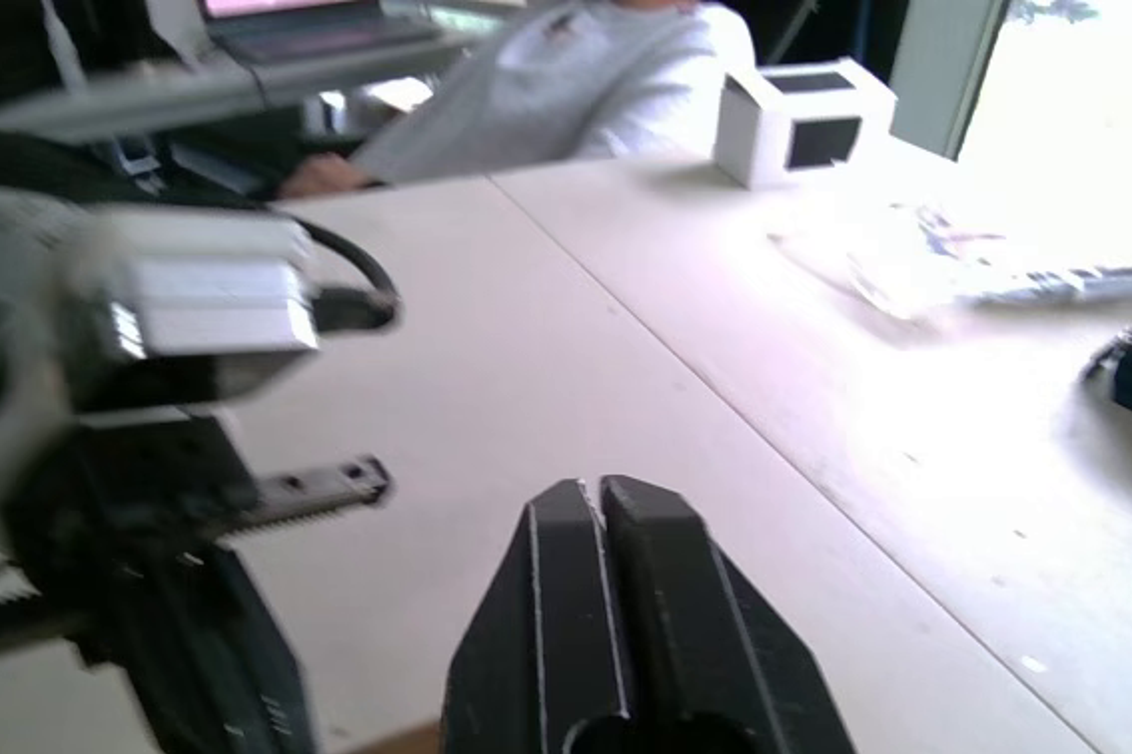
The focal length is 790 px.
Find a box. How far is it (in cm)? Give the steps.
Position in the image: (803, 120)
Opposite edges: (720, 133), (892, 112)
Span in the image = √((892 - 720)² + (133 - 112)²) = 173 px
Physical span ≈ 13.9 cm
Depth = focal length × physical span / span in the image = 790 × 13.9 / 173 = 63.5 cm
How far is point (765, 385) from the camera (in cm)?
41.4
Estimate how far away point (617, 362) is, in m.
0.438
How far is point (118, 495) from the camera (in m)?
0.162
